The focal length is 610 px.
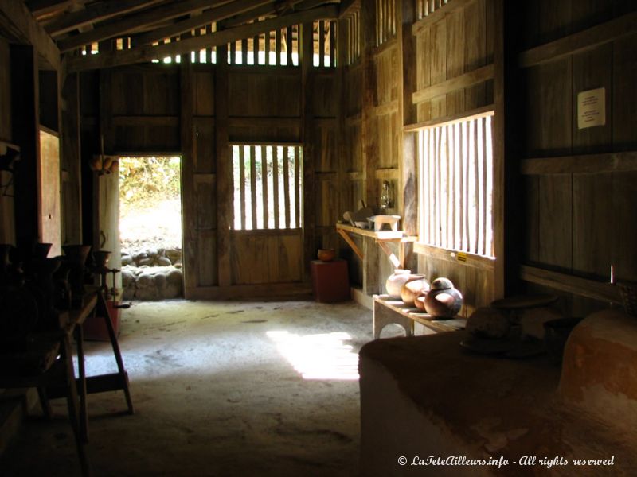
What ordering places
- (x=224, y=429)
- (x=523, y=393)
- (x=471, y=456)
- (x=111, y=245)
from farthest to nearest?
(x=111, y=245) → (x=224, y=429) → (x=523, y=393) → (x=471, y=456)

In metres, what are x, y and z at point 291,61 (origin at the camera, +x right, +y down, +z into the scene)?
(-0.42, -2.82, 9.73)

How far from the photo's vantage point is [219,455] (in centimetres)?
401

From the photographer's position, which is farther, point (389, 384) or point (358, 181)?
point (358, 181)

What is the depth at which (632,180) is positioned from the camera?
3.75 meters

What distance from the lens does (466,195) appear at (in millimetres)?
6027

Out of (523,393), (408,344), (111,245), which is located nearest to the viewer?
(523,393)

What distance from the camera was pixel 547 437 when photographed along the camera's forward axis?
2250 millimetres

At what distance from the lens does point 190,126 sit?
30.6 ft

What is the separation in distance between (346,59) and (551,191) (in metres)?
5.74

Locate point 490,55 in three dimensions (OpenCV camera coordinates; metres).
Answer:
(1.52, -1.62, 5.38)

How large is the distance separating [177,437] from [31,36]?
11.5 ft

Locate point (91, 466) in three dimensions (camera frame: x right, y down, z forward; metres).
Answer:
(-1.43, 1.44, 3.86)

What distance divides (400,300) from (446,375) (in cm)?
368

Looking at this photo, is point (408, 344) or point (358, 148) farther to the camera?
point (358, 148)

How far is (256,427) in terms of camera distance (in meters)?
4.49

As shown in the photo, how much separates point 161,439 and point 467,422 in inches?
102

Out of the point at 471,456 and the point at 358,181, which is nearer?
the point at 471,456

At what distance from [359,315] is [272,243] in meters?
2.25

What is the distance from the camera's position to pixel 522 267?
490 cm

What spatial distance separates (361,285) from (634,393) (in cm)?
703

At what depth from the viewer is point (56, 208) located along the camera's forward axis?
6504 mm

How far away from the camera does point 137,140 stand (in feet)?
30.4
